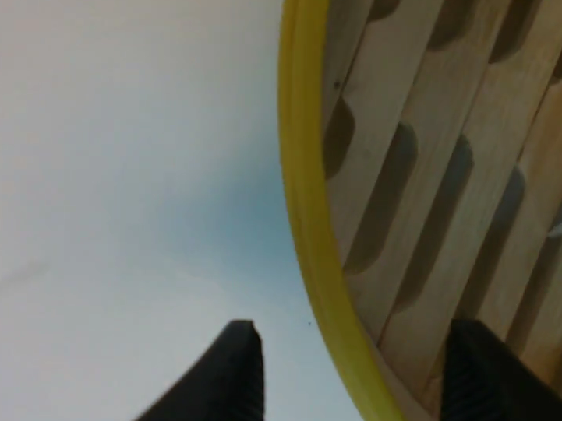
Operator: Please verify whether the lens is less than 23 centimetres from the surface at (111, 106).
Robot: Yes
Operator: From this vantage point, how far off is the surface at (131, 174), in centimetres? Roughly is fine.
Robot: 18 centimetres
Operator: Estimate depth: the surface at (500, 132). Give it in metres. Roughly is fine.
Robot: 0.17 metres
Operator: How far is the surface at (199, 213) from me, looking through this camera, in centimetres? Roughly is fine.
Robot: 18 centimetres
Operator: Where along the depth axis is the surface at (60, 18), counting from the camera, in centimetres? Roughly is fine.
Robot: 18 centimetres
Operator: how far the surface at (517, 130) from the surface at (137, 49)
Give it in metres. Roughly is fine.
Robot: 0.10 metres
